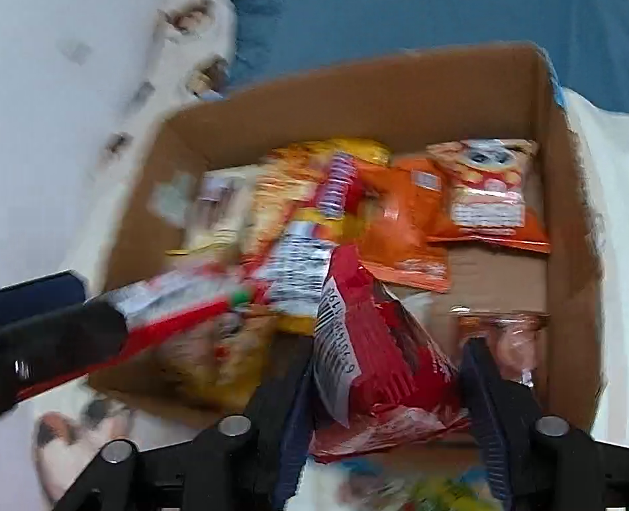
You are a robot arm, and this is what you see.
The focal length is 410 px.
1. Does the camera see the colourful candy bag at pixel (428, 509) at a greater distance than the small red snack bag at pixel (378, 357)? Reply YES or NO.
YES
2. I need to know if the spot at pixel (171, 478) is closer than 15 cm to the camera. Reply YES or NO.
YES
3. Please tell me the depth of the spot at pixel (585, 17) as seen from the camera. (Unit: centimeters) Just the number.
62.5
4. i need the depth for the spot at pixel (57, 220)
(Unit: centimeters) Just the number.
98.9
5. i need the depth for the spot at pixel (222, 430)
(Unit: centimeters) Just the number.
8.1
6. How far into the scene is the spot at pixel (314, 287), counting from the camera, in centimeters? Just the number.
28.8
